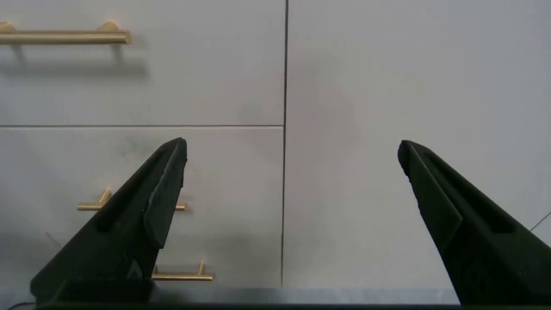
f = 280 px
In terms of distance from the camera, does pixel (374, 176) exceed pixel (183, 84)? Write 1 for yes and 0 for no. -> 1
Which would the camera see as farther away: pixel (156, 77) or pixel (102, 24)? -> I think pixel (156, 77).
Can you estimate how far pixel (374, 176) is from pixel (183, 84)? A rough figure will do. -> Roughly 26 centimeters in a straight line.
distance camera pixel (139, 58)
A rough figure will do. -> I'd say 25 centimeters.
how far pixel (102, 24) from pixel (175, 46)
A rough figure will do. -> Roughly 6 centimeters.
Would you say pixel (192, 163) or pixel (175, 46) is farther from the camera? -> Probably pixel (192, 163).
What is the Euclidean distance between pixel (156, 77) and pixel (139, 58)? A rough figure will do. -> Roughly 2 centimeters.
